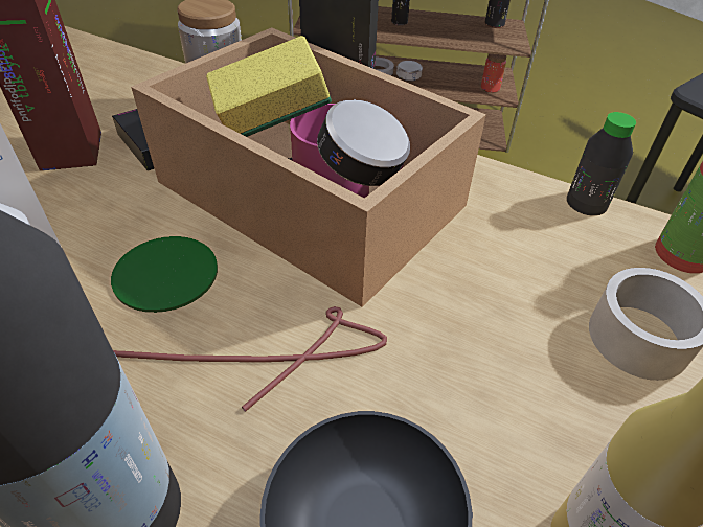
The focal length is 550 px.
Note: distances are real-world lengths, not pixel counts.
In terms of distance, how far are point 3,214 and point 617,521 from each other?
0.34m

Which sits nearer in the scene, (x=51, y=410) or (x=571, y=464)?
(x=51, y=410)

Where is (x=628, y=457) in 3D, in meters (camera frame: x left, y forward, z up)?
(-0.145, 0.279, -0.101)

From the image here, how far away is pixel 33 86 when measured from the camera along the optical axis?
0.59m

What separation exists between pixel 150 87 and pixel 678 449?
0.55 meters

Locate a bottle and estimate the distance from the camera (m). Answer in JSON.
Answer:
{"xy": [603, 165], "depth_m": 0.584}

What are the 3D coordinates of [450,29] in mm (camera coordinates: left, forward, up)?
(-317, 1739, 746)

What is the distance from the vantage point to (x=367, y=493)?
0.40m

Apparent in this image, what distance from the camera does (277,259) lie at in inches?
22.49

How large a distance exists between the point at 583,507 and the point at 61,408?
0.29 metres

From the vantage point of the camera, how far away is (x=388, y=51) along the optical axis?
2.39 m

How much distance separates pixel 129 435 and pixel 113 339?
0.22 metres

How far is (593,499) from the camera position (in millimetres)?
317

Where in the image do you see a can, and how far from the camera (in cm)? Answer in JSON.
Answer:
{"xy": [362, 142], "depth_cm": 49.8}

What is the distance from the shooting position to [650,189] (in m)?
1.75

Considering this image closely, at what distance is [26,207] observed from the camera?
0.49 metres

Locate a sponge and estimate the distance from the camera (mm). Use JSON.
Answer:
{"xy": [268, 88], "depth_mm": 551}

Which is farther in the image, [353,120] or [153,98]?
[153,98]

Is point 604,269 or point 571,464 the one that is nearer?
point 571,464

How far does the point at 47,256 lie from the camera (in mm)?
231
